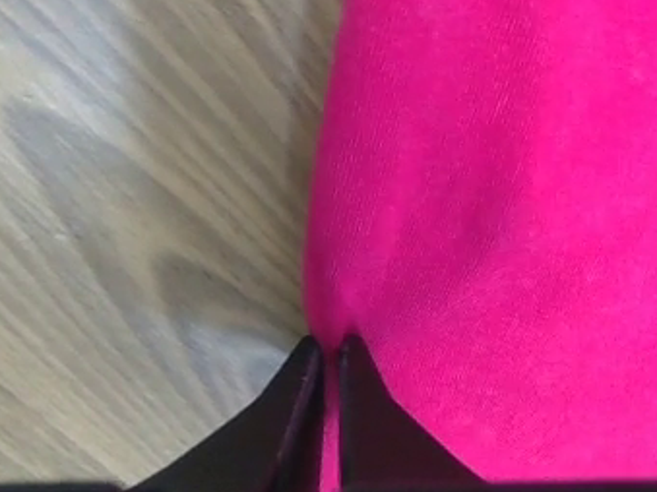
How far is it from the spot at pixel column 541, row 339 over to the spot at pixel column 57, row 51? (Unit: cm) Reply in plain English. Between the spot at pixel column 541, row 339 and the spot at pixel column 57, row 51, the distance is 10.5 centimetres.
Work out how far the spot at pixel column 57, row 51 is from the camera's viewpoint. (Unit: cm) Reply in plain English. The depth of the spot at pixel column 57, row 51 is 11.7 centimetres.
What's the depth to the spot at pixel column 231, row 291? (Unit: cm) Reply in plain English. The estimated depth of the spot at pixel column 231, row 291 from the camera is 14.3 centimetres.
Which one is farther, camera-wise: the spot at pixel column 115, row 246 or the spot at pixel column 183, row 413? Reply in plain English. Checking the spot at pixel column 115, row 246 against the spot at pixel column 183, row 413, the farther from the camera turns out to be the spot at pixel column 183, row 413.
Can you tell me which is farther away, the spot at pixel column 80, row 417 or the spot at pixel column 185, row 47? Reply in plain English. Of the spot at pixel column 80, row 417 and the spot at pixel column 185, row 47, the one sitting further away is the spot at pixel column 80, row 417.
Given 7 centimetres, is the spot at pixel column 541, row 339 nearer the camera than that? no
How much is the distance from the spot at pixel column 80, row 417 to the spot at pixel column 183, row 413? (Unit: cm) Reply in plain English. The 3D distance between the spot at pixel column 80, row 417 and the spot at pixel column 183, row 413 comes to 2.1 centimetres.
